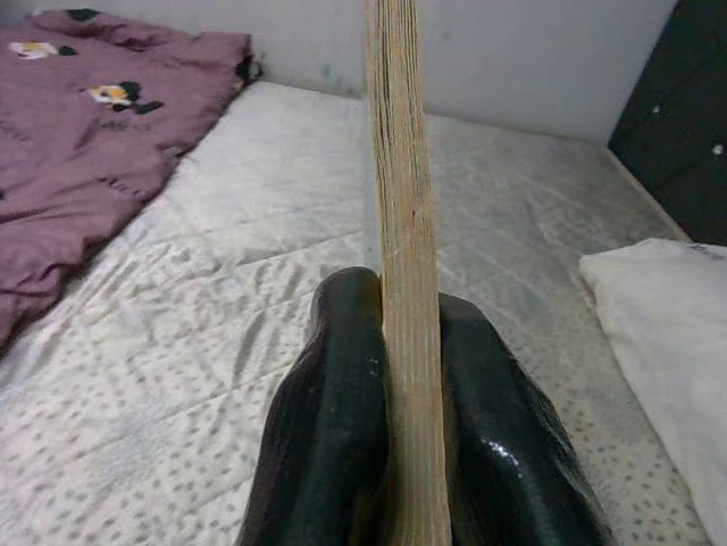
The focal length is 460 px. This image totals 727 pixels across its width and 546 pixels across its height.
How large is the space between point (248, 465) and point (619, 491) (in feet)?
1.243

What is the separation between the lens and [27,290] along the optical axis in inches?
21.06

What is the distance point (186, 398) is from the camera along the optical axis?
0.480 metres

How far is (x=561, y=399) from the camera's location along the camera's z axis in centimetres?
56.4

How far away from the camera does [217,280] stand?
24.73 inches

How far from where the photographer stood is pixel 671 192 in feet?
3.354

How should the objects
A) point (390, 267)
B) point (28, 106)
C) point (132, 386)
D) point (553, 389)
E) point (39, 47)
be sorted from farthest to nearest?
point (39, 47) > point (28, 106) > point (553, 389) > point (132, 386) > point (390, 267)

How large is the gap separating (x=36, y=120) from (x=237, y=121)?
0.382 metres

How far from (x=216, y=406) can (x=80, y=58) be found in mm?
1101

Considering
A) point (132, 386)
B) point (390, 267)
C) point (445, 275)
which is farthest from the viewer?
point (445, 275)

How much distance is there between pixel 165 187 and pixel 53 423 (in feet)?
1.512

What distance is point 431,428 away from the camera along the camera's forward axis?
0.219ft

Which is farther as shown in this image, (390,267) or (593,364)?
(593,364)

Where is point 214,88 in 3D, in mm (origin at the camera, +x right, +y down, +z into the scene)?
(-367, -449, 1121)

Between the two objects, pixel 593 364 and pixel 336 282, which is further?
pixel 593 364

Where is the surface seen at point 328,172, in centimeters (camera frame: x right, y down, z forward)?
(-7.4, -20.3, 93.4)

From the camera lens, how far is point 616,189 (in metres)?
1.102

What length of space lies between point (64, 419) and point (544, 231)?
0.805 metres

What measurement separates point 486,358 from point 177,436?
1.475 ft

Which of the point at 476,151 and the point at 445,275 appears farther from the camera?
the point at 476,151

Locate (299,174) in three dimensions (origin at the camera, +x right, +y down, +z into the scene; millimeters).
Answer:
(-129, -192, 904)

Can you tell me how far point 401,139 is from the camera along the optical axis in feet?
0.279

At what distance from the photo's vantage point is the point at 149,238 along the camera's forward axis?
2.218 ft
